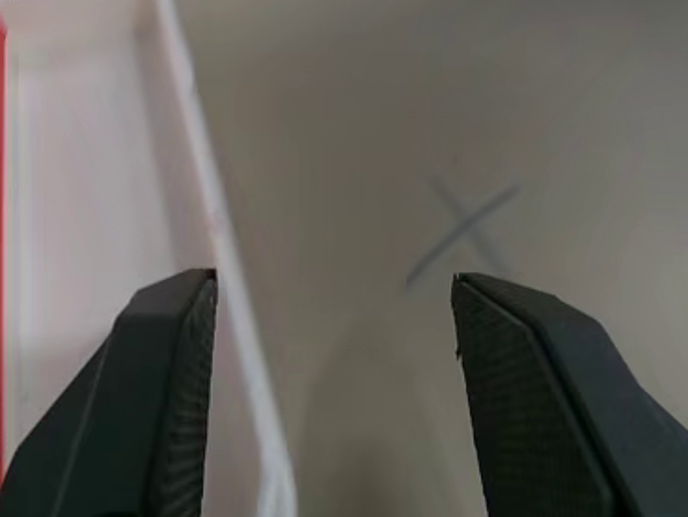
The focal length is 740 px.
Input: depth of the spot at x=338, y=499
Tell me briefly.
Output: 10cm from the camera.
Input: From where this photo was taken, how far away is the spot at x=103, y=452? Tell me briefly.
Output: Looks like 6cm.
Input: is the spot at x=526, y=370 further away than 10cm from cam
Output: No
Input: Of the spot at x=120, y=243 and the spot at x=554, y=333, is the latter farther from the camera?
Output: No
